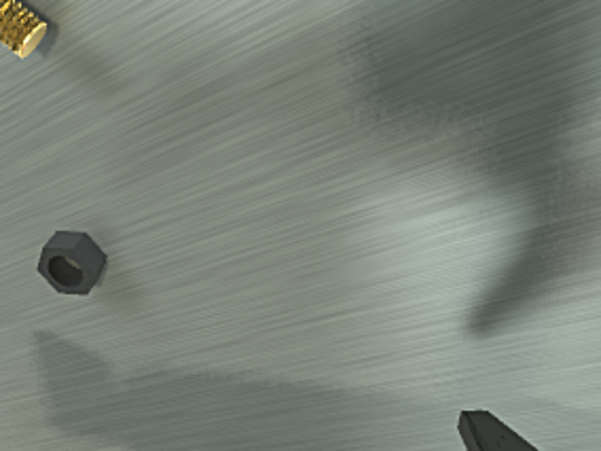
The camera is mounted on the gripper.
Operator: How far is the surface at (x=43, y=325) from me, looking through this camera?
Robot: ~176 mm.
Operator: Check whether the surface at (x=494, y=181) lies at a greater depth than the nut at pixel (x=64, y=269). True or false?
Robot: False.
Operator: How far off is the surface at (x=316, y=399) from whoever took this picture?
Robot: ~169 mm.
